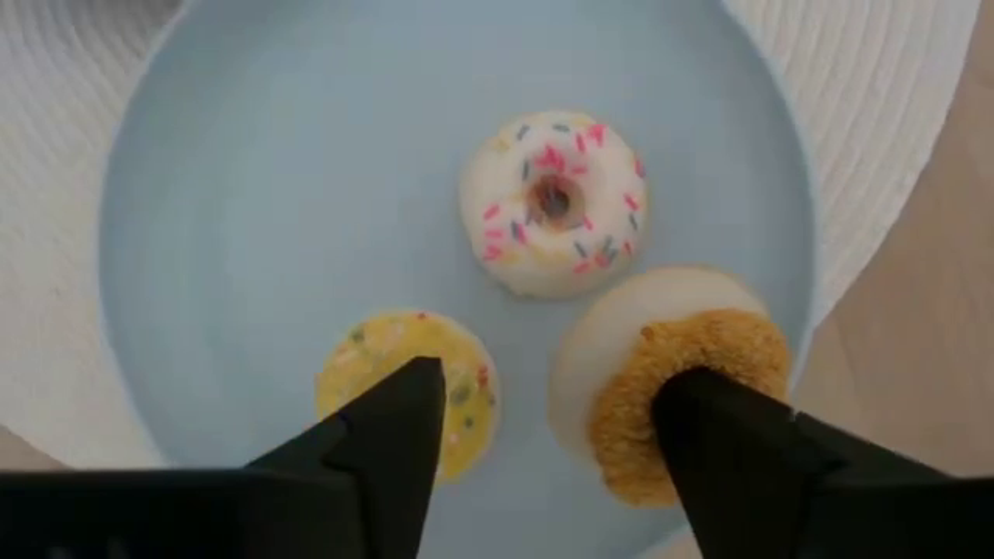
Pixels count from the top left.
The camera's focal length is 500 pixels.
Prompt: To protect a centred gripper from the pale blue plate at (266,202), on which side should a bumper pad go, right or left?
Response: left

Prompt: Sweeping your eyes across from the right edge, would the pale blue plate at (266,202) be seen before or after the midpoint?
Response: after

